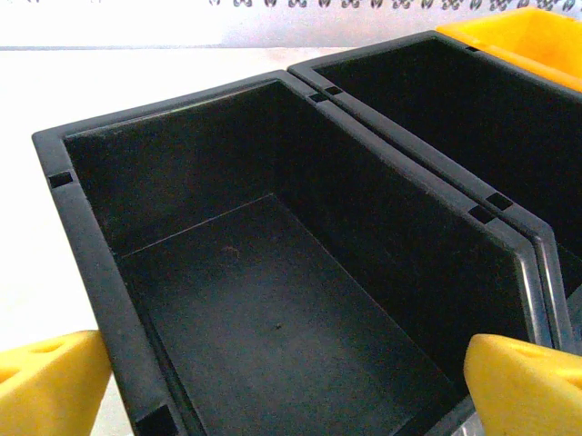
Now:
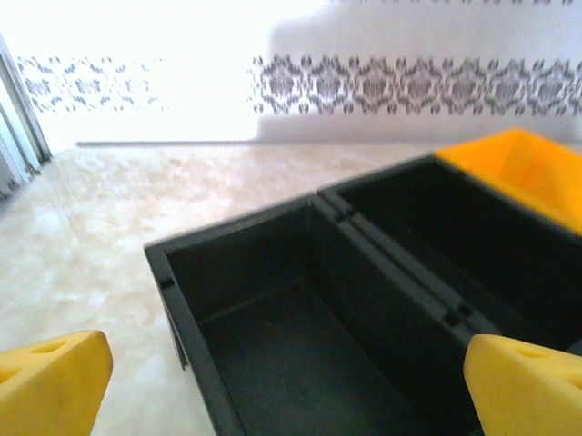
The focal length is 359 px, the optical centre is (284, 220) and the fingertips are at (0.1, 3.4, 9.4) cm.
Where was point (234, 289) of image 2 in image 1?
[178, 204]
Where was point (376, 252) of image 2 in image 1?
[371, 135]
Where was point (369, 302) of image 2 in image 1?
[361, 208]
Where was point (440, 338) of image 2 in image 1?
[463, 241]
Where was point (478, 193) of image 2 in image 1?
[494, 69]
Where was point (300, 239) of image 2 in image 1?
[265, 136]
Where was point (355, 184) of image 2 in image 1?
[337, 60]
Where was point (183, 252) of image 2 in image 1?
[91, 140]
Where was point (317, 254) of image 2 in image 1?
[289, 157]
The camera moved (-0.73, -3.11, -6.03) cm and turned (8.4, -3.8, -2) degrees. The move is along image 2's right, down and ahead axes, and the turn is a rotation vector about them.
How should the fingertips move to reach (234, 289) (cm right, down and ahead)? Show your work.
Match in image 1: (178, 204)
Lens distortion: small
Without the rotation = (178, 204) rotated by (-8.4, 3.8, 2) degrees = (203, 253)
Disparity in y = 253 - 289 = -36 px
Pixels from centre = 253 - 220 = 33 px
Depth = (focal length × move down - pixels from centre × move ahead) / disparity = (359 × (-3.11) - 33 × (-6.03)) / (-36) = (-1116.49 - (-198.99)) / (-36) = -917.5 / (-36) = 25.5 cm
Right of the camera = (x - centre x) × depth / focal length = (234 - 284) × 25.5 / 359 = -3.6 cm
Down from the camera = (y - centre y) × depth / focal length = (289 - 220) × 25.5 / 359 = 4.9 cm
Offset = (right, down, depth) - fingertips = (-3.6, 4.9, 25.5) - (0.1, 3.4, 9.4) = (-3.7, 1.5, 16.1) cm
Between the fingers? no
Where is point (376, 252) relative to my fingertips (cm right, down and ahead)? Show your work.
Match in image 1: (371, 135)
Lens distortion: small
Without the rotation = (371, 135) rotated by (-8.4, 3.8, 2) degrees = (396, 192)
Disparity in y = 192 - 252 = -60 px
Pixels from centre = 192 - 220 = -28 px
Depth = (focal length × move down - pixels from centre × move ahead) / disparity = (359 × (-3.11) - (-28) × (-6.03)) / (-60) = (-1116.49 - 168.84) / (-60) = -1285.33 / (-60) = 21.4 cm
Right of the camera = (x - centre x) × depth / focal length = (376 - 284) × 21.4 / 359 = 5.5 cm
Down from the camera = (y - centre y) × depth / focal length = (252 - 220) × 21.4 / 359 = 1.9 cm
Offset = (right, down, depth) - fingertips = (5.5, 1.9, 21.4) - (0.1, 3.4, 9.4) = (5.4, -1.5, 12.0) cm
Between the fingers? no
